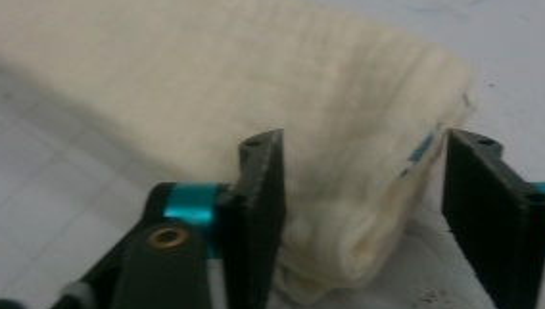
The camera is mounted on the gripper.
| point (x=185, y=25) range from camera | 0.120m |
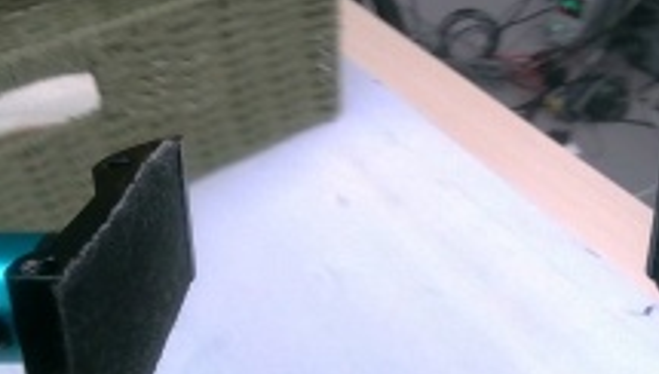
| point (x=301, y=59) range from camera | 0.414m |
